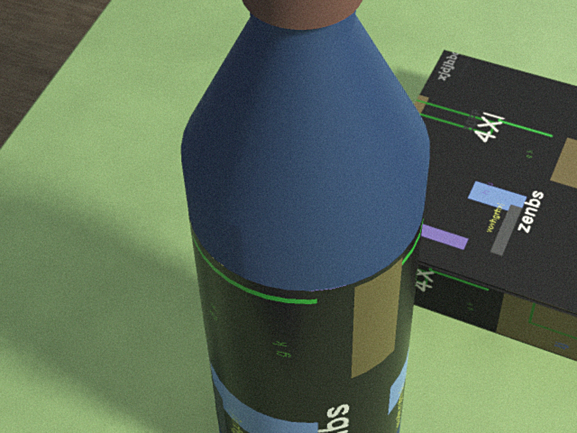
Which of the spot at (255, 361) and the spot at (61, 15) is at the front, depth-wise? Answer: spot at (255, 361)
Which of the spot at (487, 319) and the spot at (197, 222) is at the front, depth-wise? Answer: spot at (197, 222)
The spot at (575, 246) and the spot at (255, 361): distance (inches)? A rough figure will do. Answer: 6
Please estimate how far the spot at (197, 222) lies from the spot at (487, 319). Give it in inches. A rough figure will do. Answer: 7
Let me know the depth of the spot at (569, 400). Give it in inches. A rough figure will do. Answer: 17
